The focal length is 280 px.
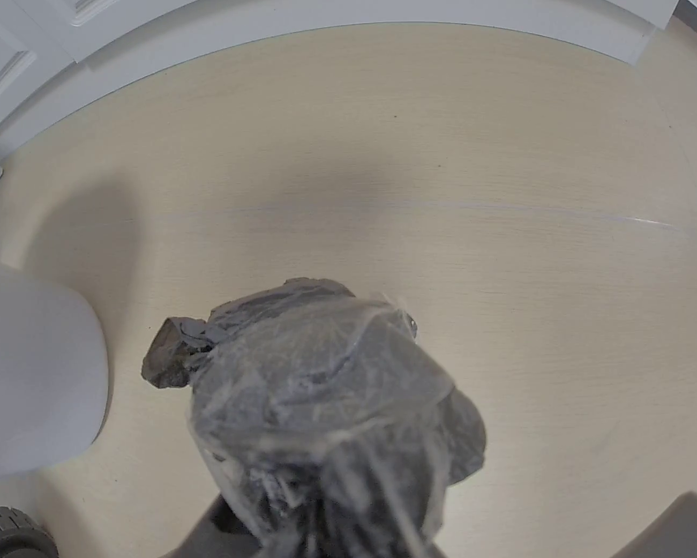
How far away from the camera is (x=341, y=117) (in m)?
0.231

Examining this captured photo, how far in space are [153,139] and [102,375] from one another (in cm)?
26.5

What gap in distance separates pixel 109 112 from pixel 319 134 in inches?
13.87

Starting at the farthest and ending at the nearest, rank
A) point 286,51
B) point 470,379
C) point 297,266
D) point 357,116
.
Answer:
point 286,51 > point 357,116 > point 297,266 > point 470,379

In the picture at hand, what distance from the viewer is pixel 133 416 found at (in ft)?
0.594

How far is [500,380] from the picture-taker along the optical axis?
170mm

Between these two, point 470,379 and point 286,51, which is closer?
point 470,379

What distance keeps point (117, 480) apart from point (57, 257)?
274 millimetres

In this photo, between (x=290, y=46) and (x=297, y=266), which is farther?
(x=290, y=46)

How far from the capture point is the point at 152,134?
0.254 metres

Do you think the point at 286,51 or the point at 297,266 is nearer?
the point at 297,266

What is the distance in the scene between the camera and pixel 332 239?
8.00 inches

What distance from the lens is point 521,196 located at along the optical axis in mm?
201

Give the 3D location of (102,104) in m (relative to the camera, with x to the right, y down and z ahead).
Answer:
(-0.383, -0.290, 0.291)

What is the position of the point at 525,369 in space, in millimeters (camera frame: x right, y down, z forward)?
(122, 59, 171)

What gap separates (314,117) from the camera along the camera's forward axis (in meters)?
0.234

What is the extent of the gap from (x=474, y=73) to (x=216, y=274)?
1.031 feet

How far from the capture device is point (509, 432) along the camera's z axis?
161 mm

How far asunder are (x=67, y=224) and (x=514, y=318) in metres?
0.477

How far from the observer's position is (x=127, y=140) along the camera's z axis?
25.8cm

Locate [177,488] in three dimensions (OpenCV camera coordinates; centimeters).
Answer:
(-13.1, 17.0, 16.2)

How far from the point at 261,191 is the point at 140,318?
0.158 metres

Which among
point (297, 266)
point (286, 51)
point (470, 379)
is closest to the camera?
point (470, 379)
